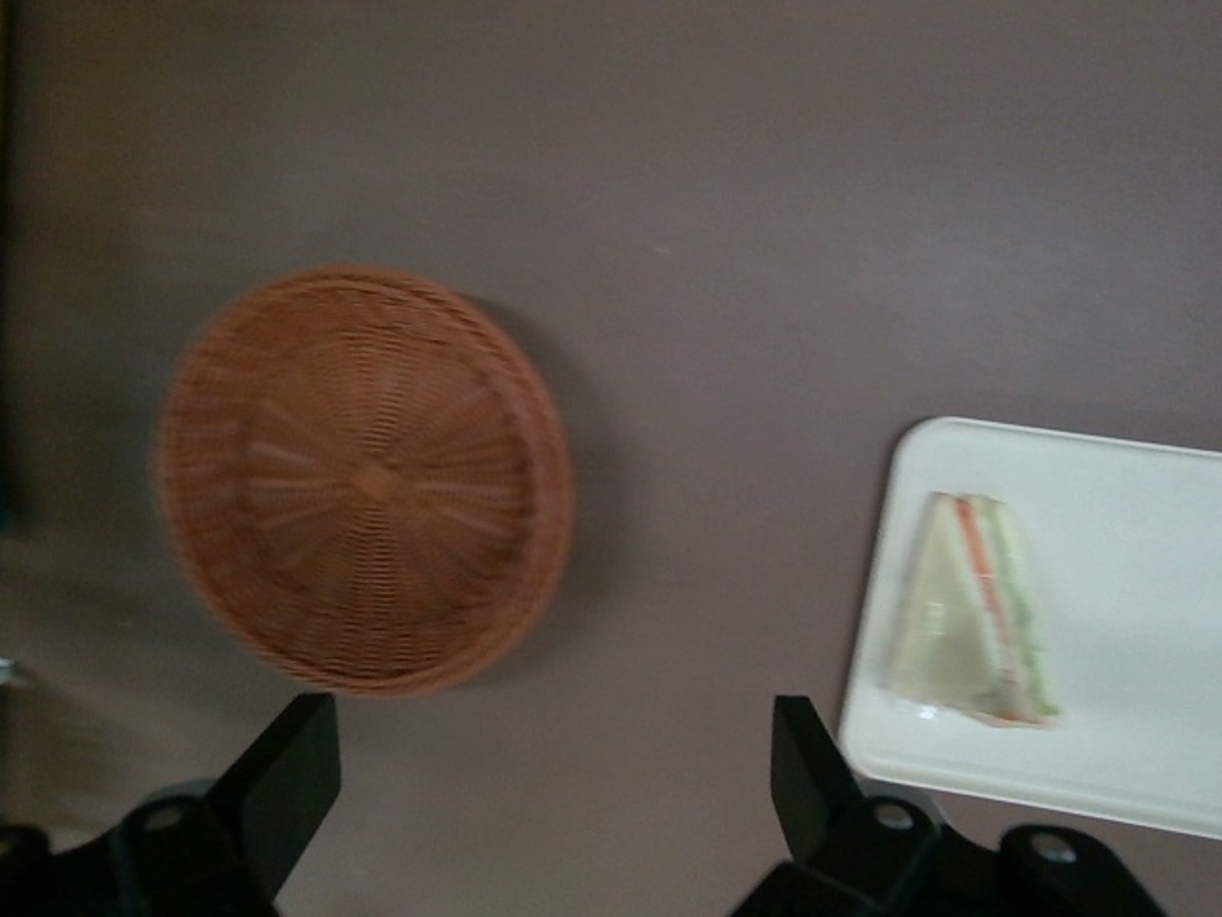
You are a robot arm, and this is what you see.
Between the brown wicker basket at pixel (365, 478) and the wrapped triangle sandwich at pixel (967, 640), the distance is 439 mm.
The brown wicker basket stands 55 mm high.
